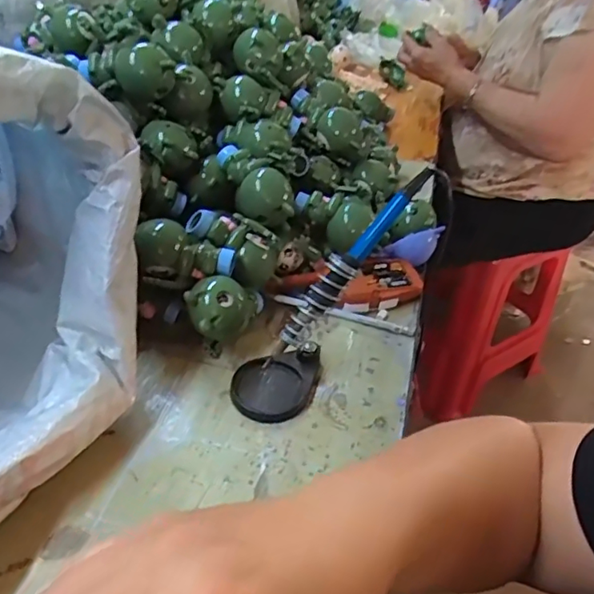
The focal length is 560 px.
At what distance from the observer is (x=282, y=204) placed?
0.55 m

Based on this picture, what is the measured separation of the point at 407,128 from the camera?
100.1 cm

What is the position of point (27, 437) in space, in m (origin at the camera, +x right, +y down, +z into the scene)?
(-0.177, 0.093, 0.370)

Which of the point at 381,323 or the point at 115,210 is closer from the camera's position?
the point at 115,210

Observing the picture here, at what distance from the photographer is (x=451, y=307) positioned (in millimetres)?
1159

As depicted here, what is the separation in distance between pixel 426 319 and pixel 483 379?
23.9cm

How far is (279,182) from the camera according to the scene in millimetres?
566

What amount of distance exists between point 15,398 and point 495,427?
37.2cm

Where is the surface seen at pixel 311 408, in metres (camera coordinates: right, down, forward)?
(0.012, 0.096, 0.485)

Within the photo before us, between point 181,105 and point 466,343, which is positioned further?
point 466,343

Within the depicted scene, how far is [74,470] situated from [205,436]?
10.0cm

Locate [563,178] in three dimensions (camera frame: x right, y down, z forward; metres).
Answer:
(0.468, -0.207, 0.984)

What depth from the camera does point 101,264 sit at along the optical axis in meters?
0.41

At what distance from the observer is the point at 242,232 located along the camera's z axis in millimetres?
528

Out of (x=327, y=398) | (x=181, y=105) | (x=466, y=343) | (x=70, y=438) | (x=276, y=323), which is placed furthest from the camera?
(x=466, y=343)

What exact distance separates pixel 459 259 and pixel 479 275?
0.05 m

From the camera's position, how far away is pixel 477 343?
123.6 centimetres

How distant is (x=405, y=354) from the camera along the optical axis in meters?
0.55

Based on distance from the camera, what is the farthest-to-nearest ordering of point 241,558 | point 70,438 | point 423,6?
point 423,6, point 70,438, point 241,558

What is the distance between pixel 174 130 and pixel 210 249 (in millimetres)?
140

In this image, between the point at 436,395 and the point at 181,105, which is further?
the point at 436,395

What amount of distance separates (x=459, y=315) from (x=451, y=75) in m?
0.47

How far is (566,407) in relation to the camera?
1.46m
